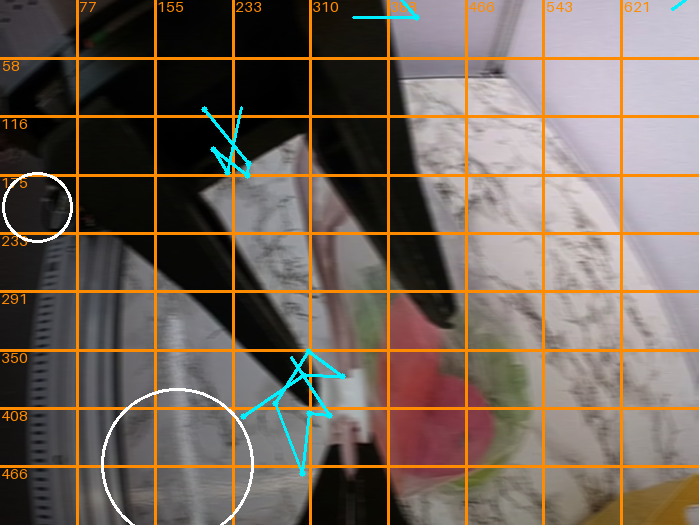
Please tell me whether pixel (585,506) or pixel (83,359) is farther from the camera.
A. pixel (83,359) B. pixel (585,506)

A.

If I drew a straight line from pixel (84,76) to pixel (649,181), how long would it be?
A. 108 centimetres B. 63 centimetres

B.

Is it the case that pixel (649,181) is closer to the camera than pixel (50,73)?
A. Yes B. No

B.

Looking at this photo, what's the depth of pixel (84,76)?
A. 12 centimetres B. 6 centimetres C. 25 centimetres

B.

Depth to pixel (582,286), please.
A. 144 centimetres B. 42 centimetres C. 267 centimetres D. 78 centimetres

B.

